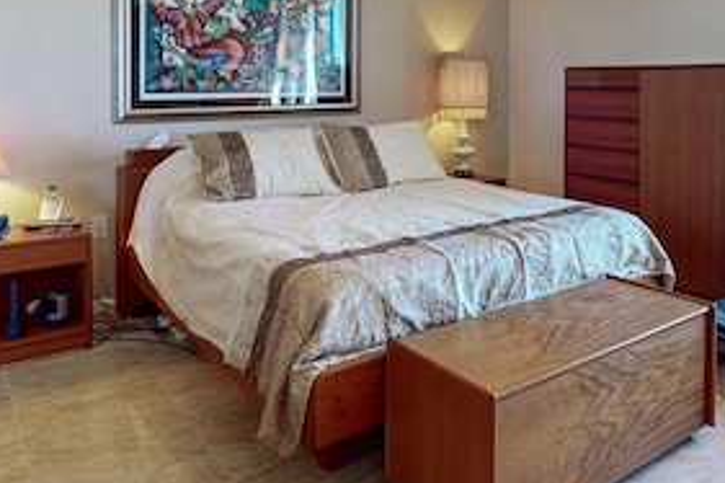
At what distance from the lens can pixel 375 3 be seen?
4388mm

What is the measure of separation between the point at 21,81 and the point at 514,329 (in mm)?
2705

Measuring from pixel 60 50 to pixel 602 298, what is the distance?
2.85m

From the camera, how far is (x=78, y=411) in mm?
2721

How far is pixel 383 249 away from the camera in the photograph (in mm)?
2353

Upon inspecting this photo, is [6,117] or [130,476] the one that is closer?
[130,476]

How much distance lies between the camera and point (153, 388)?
2.91 metres

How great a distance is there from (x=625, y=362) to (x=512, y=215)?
0.96 meters

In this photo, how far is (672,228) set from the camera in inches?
139

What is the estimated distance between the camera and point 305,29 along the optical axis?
410cm

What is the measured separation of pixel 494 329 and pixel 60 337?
2165mm

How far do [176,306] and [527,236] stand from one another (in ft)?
4.66

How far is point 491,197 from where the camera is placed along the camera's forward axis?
3.30m

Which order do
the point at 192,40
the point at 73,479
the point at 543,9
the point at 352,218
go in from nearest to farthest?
the point at 73,479 → the point at 352,218 → the point at 192,40 → the point at 543,9

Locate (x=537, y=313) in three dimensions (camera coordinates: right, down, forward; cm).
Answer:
(59, 23, 223)

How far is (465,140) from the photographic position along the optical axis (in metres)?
4.74

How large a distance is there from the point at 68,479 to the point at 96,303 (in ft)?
5.22

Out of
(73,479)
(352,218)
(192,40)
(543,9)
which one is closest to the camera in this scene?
(73,479)

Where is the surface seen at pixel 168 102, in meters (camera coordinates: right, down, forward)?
(-1.05, -0.78, 3.75)

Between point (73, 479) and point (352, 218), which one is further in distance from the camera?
point (352, 218)

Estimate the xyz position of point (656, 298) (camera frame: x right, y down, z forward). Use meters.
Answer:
(1.04, 0.19, 2.35)

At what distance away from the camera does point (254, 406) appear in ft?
8.90

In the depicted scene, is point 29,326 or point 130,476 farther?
point 29,326
